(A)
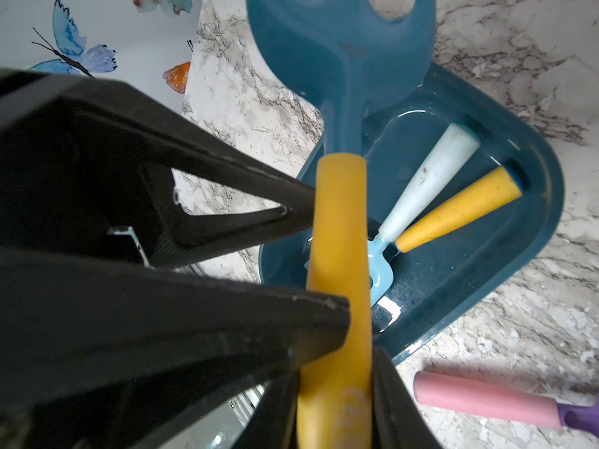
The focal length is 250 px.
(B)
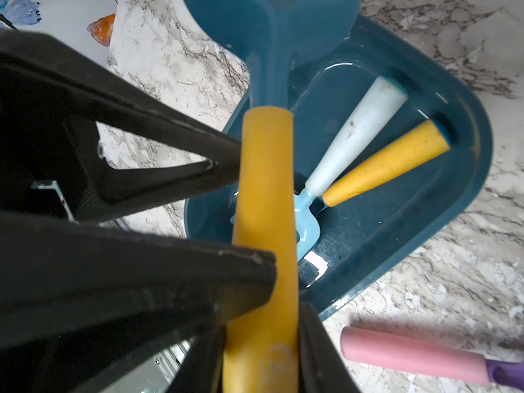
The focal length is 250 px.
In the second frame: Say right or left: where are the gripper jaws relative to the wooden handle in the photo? Left
